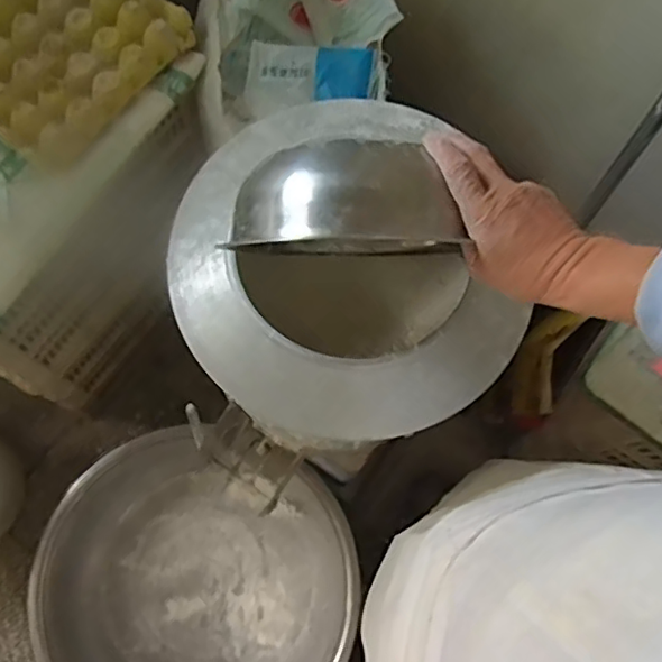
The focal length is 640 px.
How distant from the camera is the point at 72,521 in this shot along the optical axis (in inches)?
44.52

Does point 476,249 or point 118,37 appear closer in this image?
point 476,249

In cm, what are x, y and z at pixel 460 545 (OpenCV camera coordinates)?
(9.3, 15.5, 46.3)

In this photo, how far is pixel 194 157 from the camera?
38.55 inches

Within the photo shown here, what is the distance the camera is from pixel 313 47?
853 millimetres

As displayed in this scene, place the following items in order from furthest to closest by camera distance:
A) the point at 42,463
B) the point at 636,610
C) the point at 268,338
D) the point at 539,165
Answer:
the point at 42,463, the point at 539,165, the point at 268,338, the point at 636,610

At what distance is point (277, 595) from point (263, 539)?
0.358ft

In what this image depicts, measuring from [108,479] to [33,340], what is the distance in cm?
34.0

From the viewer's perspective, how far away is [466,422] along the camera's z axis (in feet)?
4.320

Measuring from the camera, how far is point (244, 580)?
123.5 centimetres

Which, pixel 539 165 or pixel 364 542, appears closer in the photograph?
pixel 539 165

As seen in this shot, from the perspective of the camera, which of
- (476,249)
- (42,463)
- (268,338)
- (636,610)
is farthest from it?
(42,463)

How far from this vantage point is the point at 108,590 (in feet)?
3.961

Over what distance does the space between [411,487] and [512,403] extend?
0.934 feet

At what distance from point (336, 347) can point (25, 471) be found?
900mm

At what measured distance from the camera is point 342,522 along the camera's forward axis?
1.106m

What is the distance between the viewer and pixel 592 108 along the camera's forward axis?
938 millimetres

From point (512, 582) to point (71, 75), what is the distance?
2.652 feet

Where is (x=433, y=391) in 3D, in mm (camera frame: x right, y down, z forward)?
(93, 55, 590)

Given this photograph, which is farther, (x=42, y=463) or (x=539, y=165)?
(x=42, y=463)

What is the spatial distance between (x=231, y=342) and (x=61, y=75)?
0.488 m

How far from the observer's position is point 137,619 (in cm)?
119.3

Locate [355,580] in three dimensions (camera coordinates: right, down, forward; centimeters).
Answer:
(4.1, 42.8, 108.5)
